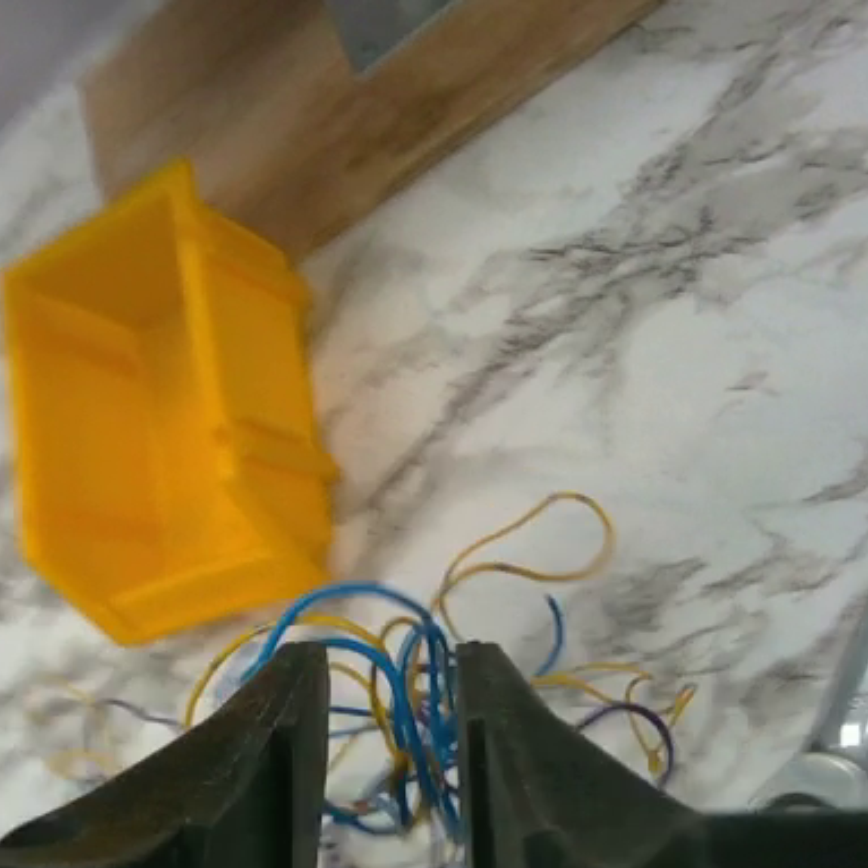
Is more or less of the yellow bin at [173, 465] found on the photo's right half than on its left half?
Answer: Less
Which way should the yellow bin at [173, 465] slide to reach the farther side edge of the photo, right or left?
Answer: Right
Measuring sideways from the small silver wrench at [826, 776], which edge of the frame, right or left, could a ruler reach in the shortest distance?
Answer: Right
